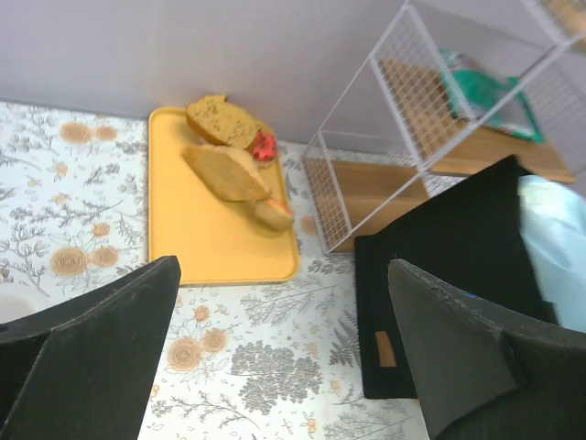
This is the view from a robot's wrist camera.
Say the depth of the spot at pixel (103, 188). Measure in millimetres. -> Approximately 500mm.
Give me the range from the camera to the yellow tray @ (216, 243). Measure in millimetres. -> Approximately 527mm.
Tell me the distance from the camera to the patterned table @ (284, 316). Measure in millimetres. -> Approximately 519mm.
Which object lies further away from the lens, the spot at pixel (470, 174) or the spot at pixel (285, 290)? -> The spot at pixel (285, 290).
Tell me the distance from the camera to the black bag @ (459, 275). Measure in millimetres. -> Approximately 429mm.
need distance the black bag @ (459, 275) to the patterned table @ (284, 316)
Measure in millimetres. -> Approximately 240mm.
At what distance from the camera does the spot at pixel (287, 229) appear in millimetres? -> Approximately 561mm.
